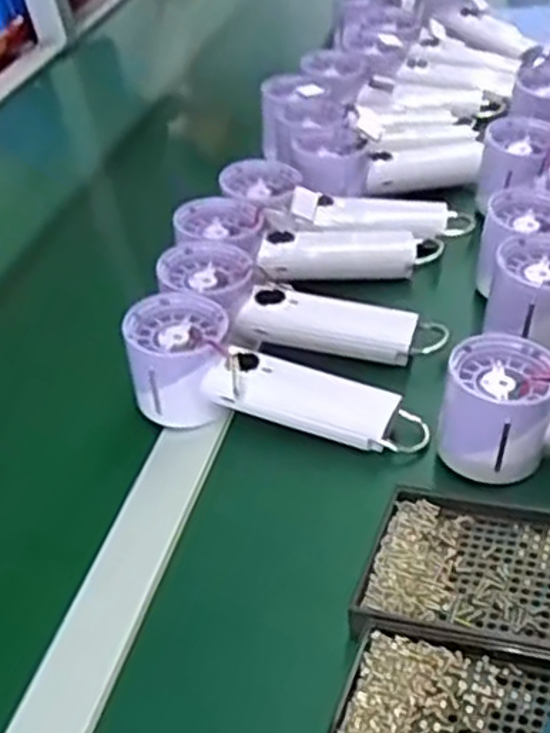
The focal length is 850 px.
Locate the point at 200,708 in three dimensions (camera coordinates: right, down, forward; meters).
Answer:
(-0.047, 0.208, 0.499)

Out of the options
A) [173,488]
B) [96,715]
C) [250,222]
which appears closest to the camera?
[96,715]

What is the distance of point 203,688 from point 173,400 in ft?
0.591

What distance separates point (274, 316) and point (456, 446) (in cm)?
17.1

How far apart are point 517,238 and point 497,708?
0.332m

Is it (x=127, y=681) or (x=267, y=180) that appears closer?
(x=127, y=681)

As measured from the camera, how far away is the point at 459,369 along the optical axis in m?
0.476

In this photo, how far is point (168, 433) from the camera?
56.2cm

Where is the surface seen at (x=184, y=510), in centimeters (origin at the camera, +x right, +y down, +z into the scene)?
(-5.7, 9.2, 54.3)

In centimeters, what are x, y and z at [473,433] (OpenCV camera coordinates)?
(11.0, 3.7, 46.2)

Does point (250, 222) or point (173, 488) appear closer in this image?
point (173, 488)

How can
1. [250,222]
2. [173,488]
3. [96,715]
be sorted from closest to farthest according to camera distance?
[96,715] → [173,488] → [250,222]

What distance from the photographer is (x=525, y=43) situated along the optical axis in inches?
37.29

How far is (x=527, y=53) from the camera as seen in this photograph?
938 millimetres

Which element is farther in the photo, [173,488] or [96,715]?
[173,488]

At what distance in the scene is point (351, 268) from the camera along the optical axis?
26.17 inches

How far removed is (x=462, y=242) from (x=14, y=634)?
43.0 cm

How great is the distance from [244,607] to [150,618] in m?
0.059

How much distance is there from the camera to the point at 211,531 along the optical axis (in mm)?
541

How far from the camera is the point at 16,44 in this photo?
121.0 centimetres

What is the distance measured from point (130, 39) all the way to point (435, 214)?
1.743m

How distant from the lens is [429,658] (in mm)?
371

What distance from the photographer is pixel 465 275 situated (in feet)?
2.197
